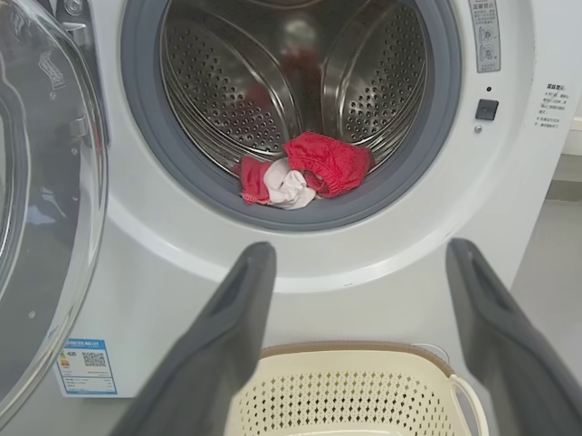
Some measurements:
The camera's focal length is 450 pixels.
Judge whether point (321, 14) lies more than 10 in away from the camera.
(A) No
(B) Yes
(B)
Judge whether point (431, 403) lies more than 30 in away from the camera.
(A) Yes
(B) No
(B)
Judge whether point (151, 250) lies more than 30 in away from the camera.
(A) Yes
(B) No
(B)
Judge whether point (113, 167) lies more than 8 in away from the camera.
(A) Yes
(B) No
(A)
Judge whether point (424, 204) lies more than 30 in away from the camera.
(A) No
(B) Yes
(A)
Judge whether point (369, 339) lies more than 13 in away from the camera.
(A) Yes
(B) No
(A)
